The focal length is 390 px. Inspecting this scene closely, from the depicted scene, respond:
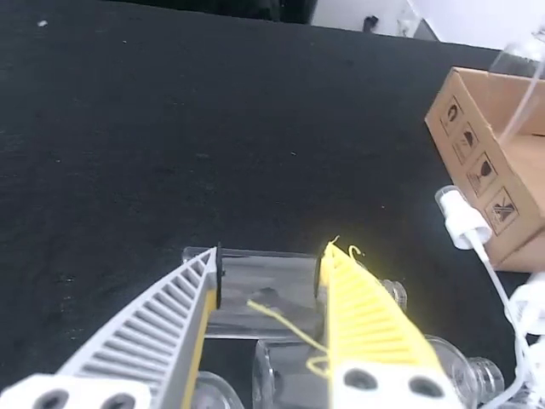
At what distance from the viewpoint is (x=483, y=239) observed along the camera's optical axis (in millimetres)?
254

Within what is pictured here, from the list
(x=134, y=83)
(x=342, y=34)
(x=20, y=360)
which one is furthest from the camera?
(x=342, y=34)

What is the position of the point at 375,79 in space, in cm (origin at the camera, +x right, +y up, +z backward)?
(11.3, 12.0, -38.7)

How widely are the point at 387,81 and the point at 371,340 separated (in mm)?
348

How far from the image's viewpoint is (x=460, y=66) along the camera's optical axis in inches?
16.85

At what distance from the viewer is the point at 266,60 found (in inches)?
15.20

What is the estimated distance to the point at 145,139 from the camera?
0.954 feet

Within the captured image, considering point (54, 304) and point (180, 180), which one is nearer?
point (54, 304)

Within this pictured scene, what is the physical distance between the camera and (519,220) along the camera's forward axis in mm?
232

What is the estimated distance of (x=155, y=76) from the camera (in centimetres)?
34.5

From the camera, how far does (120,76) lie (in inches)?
13.35

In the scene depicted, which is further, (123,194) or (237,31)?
(237,31)

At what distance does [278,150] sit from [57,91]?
0.186 m

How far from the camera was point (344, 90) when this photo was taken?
36.8cm

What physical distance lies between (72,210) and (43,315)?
0.068 meters

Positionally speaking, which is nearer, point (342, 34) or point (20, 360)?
point (20, 360)

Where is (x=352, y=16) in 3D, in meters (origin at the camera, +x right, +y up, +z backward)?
(0.350, 0.721, -1.525)

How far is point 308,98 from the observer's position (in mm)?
352

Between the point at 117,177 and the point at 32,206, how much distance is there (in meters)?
0.053

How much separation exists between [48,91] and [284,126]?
0.194 metres

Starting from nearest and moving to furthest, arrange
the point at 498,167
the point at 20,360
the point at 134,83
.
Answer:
the point at 20,360, the point at 498,167, the point at 134,83

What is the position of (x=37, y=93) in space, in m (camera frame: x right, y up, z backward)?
(-0.181, 0.086, -0.311)

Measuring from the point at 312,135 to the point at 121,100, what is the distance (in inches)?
6.27
